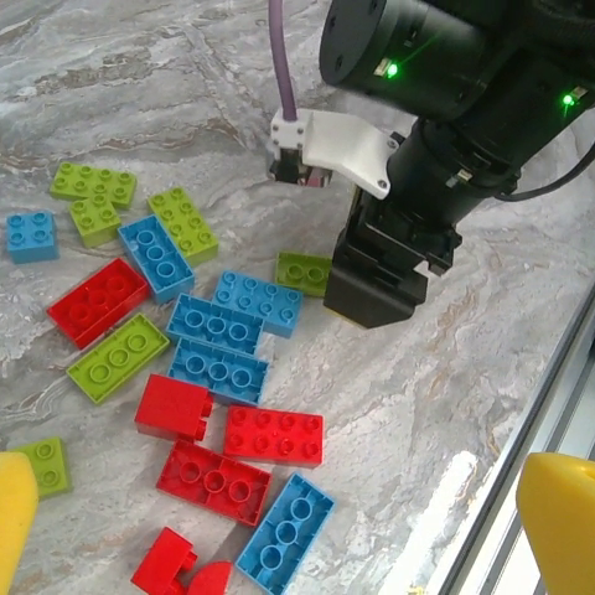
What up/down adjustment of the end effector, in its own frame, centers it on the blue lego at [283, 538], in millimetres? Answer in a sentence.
The tool-frame vertical offset from the gripper line to the blue lego at [283, 538] comes out to 180 millimeters down.
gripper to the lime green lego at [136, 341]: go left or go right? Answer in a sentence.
To grasp the lime green lego at [136, 341], the jaws have to slide left.
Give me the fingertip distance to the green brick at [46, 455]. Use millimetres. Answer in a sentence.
Measured from the fingertips, the green brick at [46, 455] is 245 millimeters away.
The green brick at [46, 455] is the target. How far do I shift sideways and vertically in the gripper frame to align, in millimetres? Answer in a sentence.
Aligning the claw with the green brick at [46, 455] in gripper coordinates takes 136 millimeters left and 138 millimeters down.
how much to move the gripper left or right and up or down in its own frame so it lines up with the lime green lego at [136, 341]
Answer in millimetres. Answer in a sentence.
The alignment correction needed for the lime green lego at [136, 341] in the gripper's own frame is 97 millimeters left and 103 millimeters down.
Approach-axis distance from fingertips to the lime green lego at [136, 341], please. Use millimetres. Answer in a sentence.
Measured along the approach axis, the fingertips are short of the lime green lego at [136, 341] by 225 millimeters.
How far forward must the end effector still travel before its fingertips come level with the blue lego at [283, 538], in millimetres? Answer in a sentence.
Along where the gripper points, the separation between its tips and the blue lego at [283, 538] is 128 millimeters.
